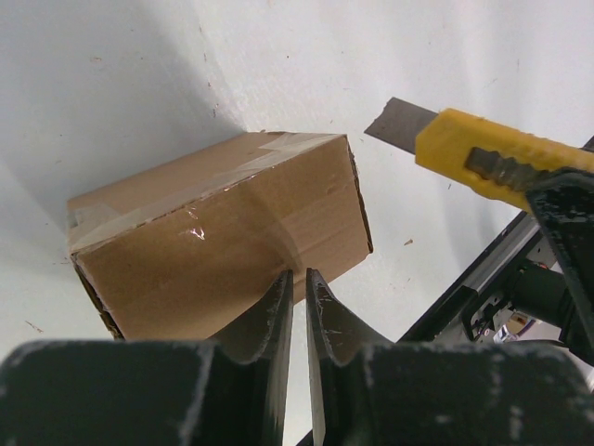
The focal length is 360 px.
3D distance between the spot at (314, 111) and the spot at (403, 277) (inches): 7.4
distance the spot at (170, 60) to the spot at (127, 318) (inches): 5.8
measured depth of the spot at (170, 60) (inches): 7.9
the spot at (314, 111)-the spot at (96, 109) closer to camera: spot at (96, 109)
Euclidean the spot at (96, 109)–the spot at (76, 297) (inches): 4.1
